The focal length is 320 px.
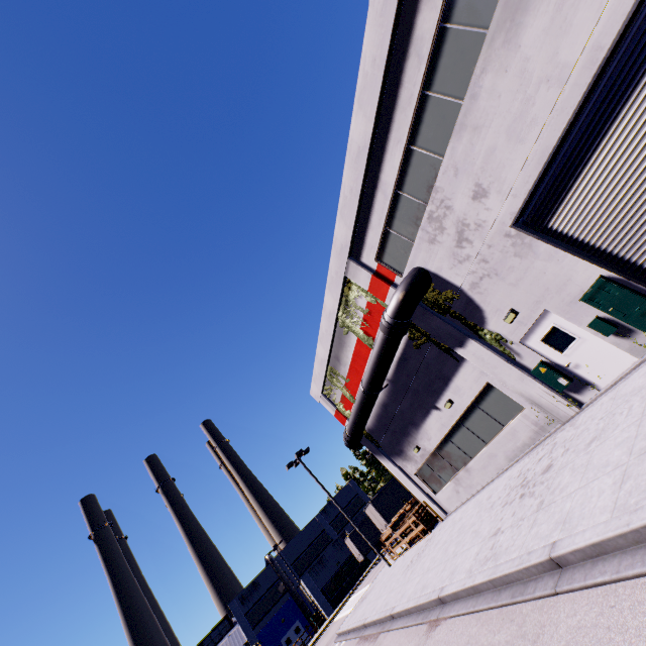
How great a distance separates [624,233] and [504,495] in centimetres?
816

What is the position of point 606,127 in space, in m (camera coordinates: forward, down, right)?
(7.43, -4.49, 6.51)

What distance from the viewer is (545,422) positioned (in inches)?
444

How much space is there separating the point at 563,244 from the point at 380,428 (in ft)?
44.7

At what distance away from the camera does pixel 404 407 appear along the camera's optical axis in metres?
16.6

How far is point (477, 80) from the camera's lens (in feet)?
28.0

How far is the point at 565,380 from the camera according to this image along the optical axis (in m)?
9.98

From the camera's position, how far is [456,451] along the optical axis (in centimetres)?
1536

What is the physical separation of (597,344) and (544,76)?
23.3ft

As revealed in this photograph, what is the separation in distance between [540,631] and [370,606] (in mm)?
16777

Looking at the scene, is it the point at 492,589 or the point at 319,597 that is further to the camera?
the point at 319,597

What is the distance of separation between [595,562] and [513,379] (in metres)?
7.36

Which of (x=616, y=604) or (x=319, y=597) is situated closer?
(x=616, y=604)

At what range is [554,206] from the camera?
344 inches

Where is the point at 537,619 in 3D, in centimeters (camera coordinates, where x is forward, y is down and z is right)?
(493, 453, 328)

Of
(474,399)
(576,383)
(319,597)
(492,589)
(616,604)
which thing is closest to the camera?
(616,604)

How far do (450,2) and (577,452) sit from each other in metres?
11.6

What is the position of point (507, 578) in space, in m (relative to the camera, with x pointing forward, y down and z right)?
(6.26, 4.96, 3.57)

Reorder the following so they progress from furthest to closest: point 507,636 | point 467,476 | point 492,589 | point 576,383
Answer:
point 467,476
point 576,383
point 492,589
point 507,636

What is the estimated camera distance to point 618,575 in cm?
404

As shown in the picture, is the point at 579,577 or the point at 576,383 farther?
the point at 576,383

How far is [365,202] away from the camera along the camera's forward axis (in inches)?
507

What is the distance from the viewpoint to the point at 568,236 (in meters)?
8.80
